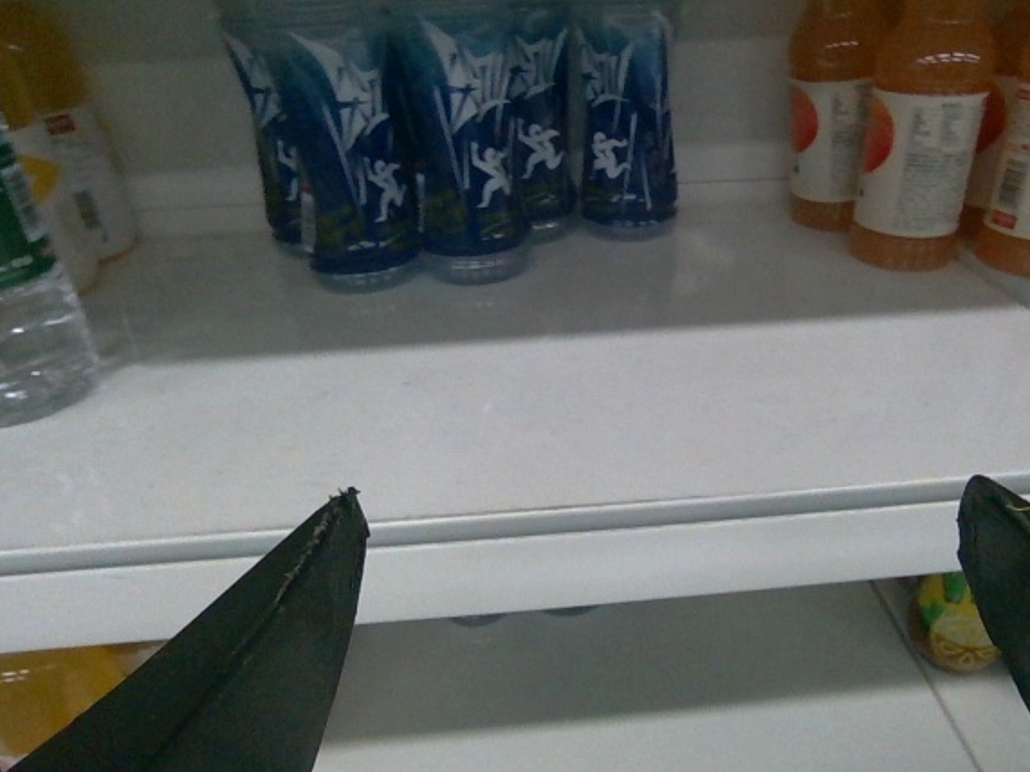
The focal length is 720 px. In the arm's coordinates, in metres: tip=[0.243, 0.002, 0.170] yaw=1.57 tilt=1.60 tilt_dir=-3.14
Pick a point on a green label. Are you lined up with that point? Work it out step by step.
Green label: pixel (17, 237)
Spot straight below the gripper: below the image
Error right in the image ≈ -0.247 m
Error up in the image ≈ 0.209 m
Image right, in the arm's axes = (cos(yaw), sin(yaw)) = (cos(1.57), sin(1.57)) = (0.001, 1.000)
Image up, in the arm's axes = (-sin(yaw), cos(yaw)) = (-1.000, 0.001)
Move = error right × image right + error up × image up = -0.247 × (0.001, 1.000) + 0.209 × (-1.000, 0.001) = (-0.209, -0.247) m
Goal = tip + move = (0.243, 0.002) + (-0.209, -0.247) = (0.034, -0.245) m
Distance to move = √((-0.209)² + (-0.247)²) = 0.324 m
Lined up (within 0.02 m)? 0.324 ≥ 0.02, so no
